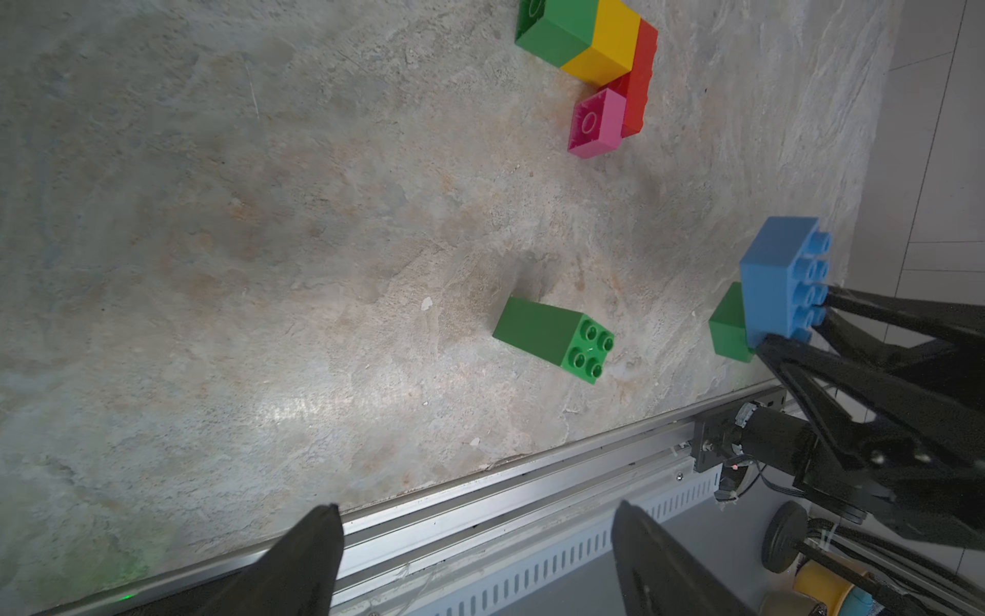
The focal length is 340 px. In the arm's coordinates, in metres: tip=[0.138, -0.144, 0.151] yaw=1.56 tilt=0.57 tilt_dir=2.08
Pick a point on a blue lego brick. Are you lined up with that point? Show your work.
Blue lego brick: pixel (781, 266)
Where the gripper would land: (369, 368)
Gap right in the image ≈ 0.155 m
Gap up in the image ≈ 0.061 m
Image right, in the arm's axes = (cos(yaw), sin(yaw)) = (cos(1.56), sin(1.56)) = (0.011, 1.000)
Image up, in the arm's axes = (-sin(yaw), cos(yaw)) = (-1.000, 0.011)
Move = gap right * image right + gap up * image up = 0.155 * (0.011, 1.000) + 0.061 * (-1.000, 0.011) = (-0.059, 0.156) m
Target = tip + move = (0.138, -0.144) + (-0.059, 0.156) = (0.079, 0.012) m
Distance to move = sqrt((-0.059)^2 + 0.156^2) = 0.167 m
Lined up (within 0.02 m)? 0.167 >= 0.02, so no
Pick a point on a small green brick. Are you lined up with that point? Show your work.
Small green brick: pixel (726, 324)
Where the gripper would land: (369, 368)
Gap right in the image ≈ 0.187 m
Gap up in the image ≈ 0.027 m
Image right, in the arm's axes = (cos(yaw), sin(yaw)) = (cos(1.56), sin(1.56)) = (0.011, 1.000)
Image up, in the arm's axes = (-sin(yaw), cos(yaw)) = (-1.000, 0.011)
Move = gap right * image right + gap up * image up = 0.187 * (0.011, 1.000) + 0.027 * (-1.000, 0.011) = (-0.025, 0.187) m
Target = tip + move = (0.138, -0.144) + (-0.025, 0.187) = (0.113, 0.043) m
Distance to move = sqrt((-0.025)^2 + 0.187^2) = 0.189 m
Lined up (within 0.02 m)? 0.189 >= 0.02, so no
